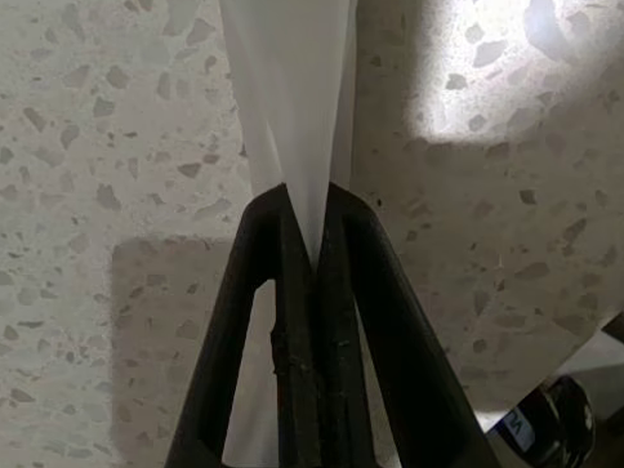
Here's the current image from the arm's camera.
The speckled counter near (31, 168) sits 13.0 centimeters from the camera.
The z-distance from the camera to point (390, 156) is 13.4 centimeters.
Point (578, 103) lies at roughly 13.2 centimeters from the camera.
The camera sees point (138, 168) at a depth of 13.1 centimeters.
Of point (406, 192) and point (315, 21), the one farther from the camera is point (406, 192).
